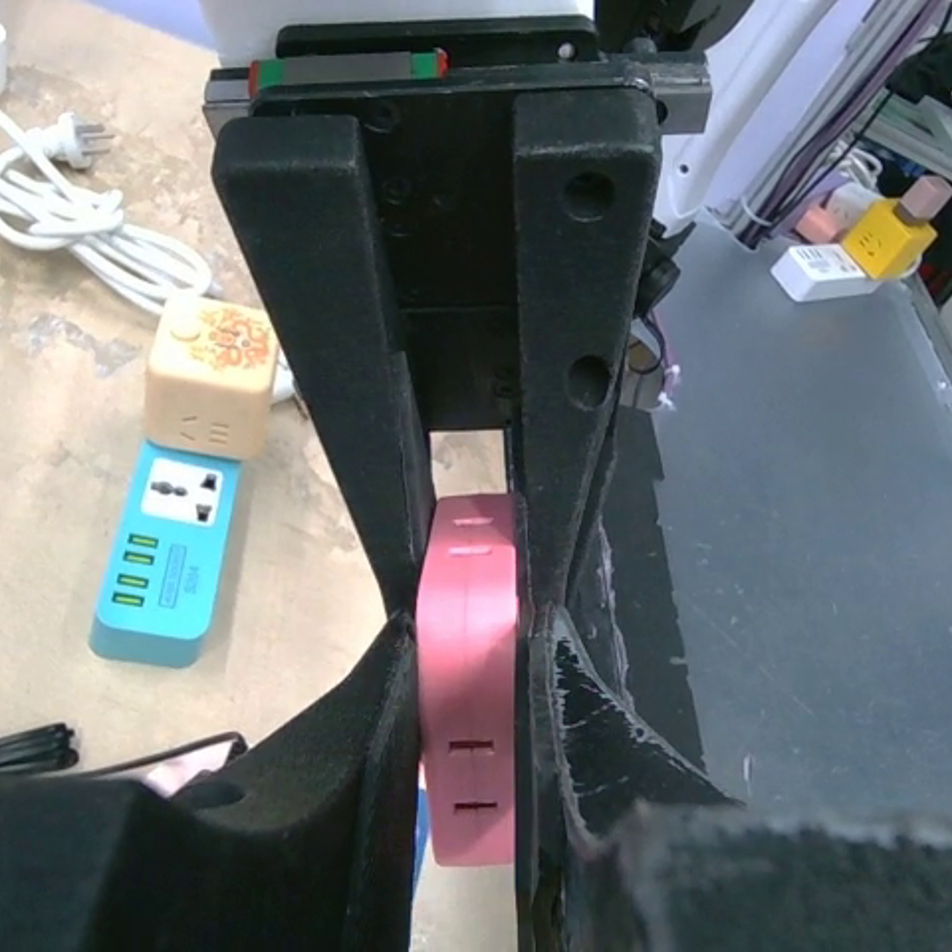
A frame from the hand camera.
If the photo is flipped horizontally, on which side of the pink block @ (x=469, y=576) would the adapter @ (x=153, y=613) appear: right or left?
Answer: right
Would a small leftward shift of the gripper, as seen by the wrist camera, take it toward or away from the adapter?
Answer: toward
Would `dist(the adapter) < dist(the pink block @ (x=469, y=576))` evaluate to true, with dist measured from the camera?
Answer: no
